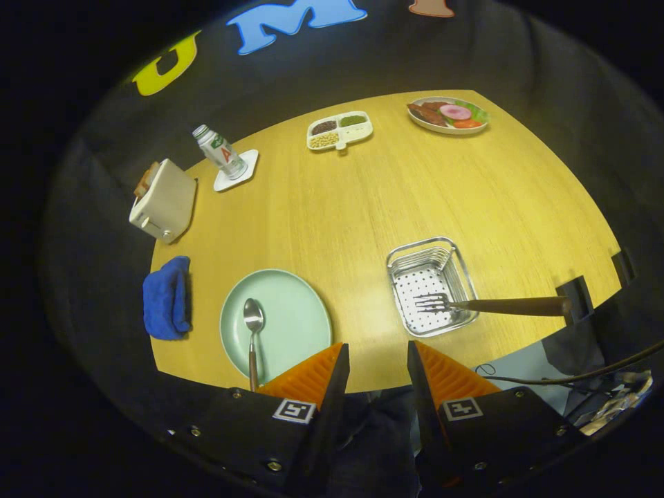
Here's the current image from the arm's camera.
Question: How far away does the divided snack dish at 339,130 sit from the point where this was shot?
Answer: 48.8 cm

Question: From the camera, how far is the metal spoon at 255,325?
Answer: 33.0 cm

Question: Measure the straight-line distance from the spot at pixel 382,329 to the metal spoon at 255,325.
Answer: 20.3 cm

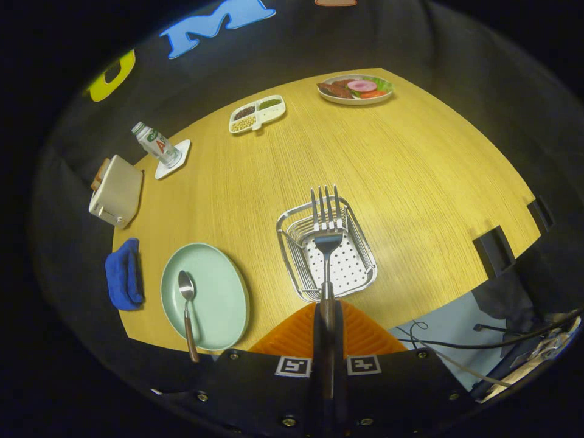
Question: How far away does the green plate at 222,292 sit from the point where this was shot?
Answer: 28.0 cm

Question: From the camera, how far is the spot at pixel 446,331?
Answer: 60.6 cm

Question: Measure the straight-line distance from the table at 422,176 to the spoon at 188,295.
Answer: 47.8 cm

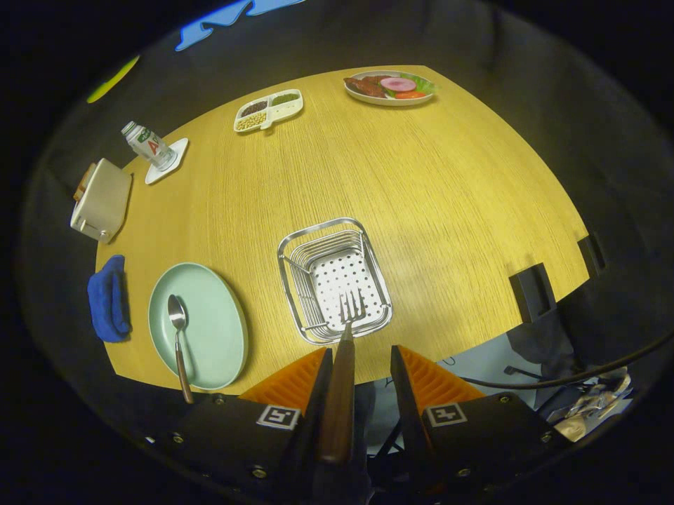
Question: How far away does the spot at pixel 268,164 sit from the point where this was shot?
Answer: 35.4 cm

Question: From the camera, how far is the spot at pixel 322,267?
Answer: 27.2 cm

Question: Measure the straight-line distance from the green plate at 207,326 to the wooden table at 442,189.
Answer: 41.0 cm

